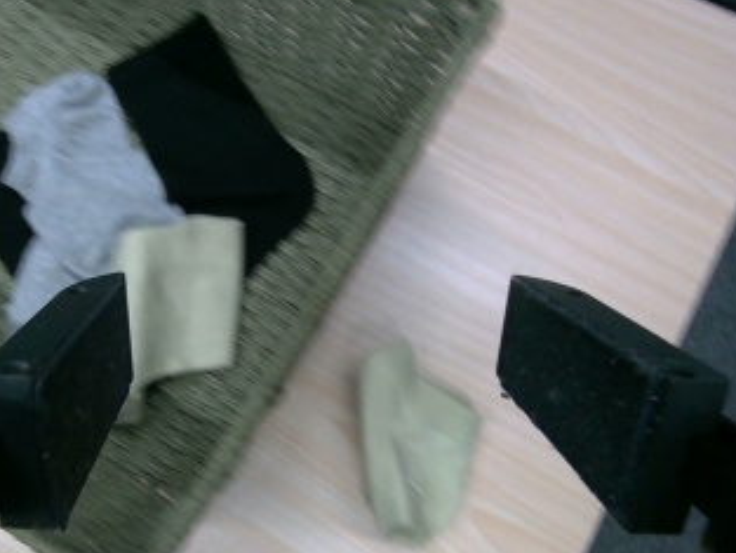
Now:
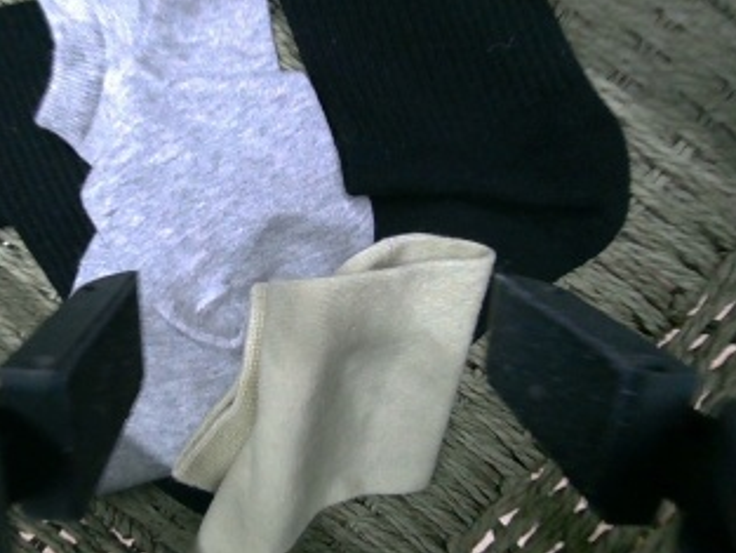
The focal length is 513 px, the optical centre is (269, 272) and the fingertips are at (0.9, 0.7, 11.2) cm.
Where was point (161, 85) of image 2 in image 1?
[69, 161]
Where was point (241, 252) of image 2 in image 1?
[109, 233]
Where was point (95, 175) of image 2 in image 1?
[34, 205]
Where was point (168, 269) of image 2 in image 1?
[70, 243]
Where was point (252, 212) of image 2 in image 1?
[115, 214]
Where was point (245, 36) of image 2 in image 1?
[111, 136]
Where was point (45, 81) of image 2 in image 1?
[8, 162]
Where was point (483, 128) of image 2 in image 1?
[233, 165]
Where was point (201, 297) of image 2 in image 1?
[87, 256]
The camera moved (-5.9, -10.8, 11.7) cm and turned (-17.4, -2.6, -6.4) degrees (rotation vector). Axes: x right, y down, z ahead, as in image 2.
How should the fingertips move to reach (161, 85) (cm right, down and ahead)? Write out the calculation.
Same point in image 1: (69, 161)
Lens distortion: small
With the camera's turn undone = (69, 161) rotated by (17.4, 2.6, 6.4) degrees = (96, -40)
Parallax in y = -40 - 85 = -125 px
Pixels from centre = -40 - 272 = -312 px
Depth = (focal length · move down - pixels from centre · move ahead) / parallax = (513 · (-10.8) - (-312) · 11.7) / (-125) = (-5540.4 - (-3650.4)) / (-125) = -1890 / (-125) = 15.1 cm
Right of the camera = (x - centre x) · depth / focal length = (161 - 269) · 15.1 / 513 = -3.2 cm
Down from the camera = (y - centre y) · depth / focal length = (85 - 272) · 15.1 / 513 = -5.5 cm
Offset = (right, down, depth) - fingertips = (-3.2, -5.5, 15.1) - (0.9, 0.7, 11.2) = (-4.1, -6.2, 3.9) cm
Would the fingertips close on that exact spot? no
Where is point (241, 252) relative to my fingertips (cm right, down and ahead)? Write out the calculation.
Same point in image 1: (109, 233)
Lens distortion: small
With the camera's turn undone = (109, 233) rotated by (17.4, 2.6, 6.4) degrees = (138, 51)
Parallax in y = 51 - 252 = -201 px
Pixels from centre = 51 - 272 = -221 px
Depth = (focal length · move down - pixels from centre · move ahead) / parallax = (513 · (-10.8) - (-221) · 11.7) / (-201) = (-5540.4 - (-2585.7)) / (-201) = -2954.7 / (-201) = 14.7 cm
Right of the camera = (x - centre x) · depth / focal length = (241 - 269) · 14.7 / 513 = -0.8 cm
Down from the camera = (y - centre y) · depth / focal length = (252 - 272) · 14.7 / 513 = -0.6 cm
Offset = (right, down, depth) - fingertips = (-0.8, -0.6, 14.7) - (0.9, 0.7, 11.2) = (-1.7, -1.3, 3.5) cm
Would the fingertips close on that exact spot? no
